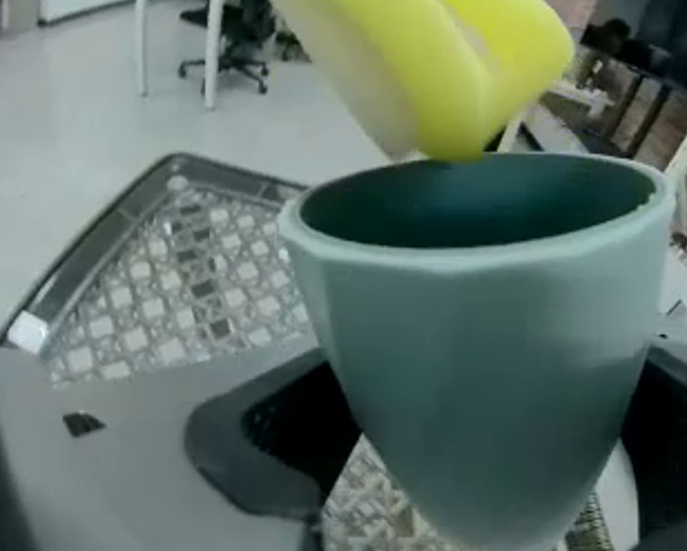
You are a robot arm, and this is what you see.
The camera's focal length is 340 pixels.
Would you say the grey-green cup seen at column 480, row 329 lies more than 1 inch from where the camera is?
Yes

